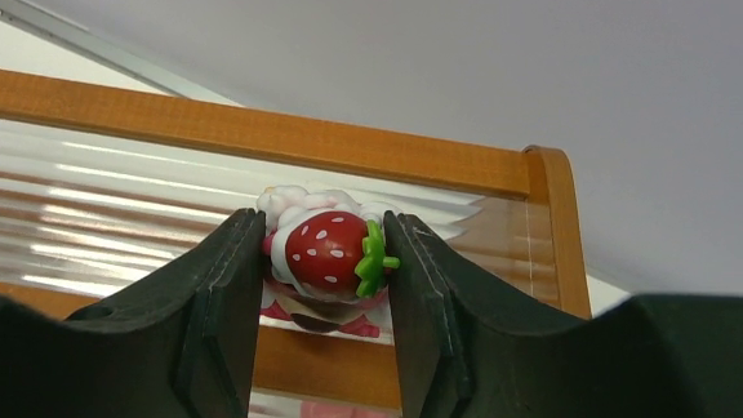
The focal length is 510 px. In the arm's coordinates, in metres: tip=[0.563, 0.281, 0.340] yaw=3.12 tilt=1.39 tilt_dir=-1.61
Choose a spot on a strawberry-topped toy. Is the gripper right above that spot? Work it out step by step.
Strawberry-topped toy: at (325, 252)
Going straight down, the gripper lands at: (318, 200)
Error right in the image ≈ 0.000 m
Error up in the image ≈ -0.023 m
Image right, in the arm's axes = (cos(yaw), sin(yaw)) = (cos(3.12), sin(3.12)) = (-1.000, 0.022)
Image up, in the arm's axes = (-sin(yaw), cos(yaw)) = (-0.022, -1.000)
Move = error right × image right + error up × image up = 0.000 × (-1.000, 0.022) + (-0.023) × (-0.022, -1.000) = (0.001, 0.023) m
Target = tip + move = (0.563, 0.281) + (0.001, 0.023) = (0.564, 0.304) m
Distance to move = √(0.001² + 0.023²) = 0.023 m
Lined up (within 0.02 m)? 0.023 ≥ 0.02, so no
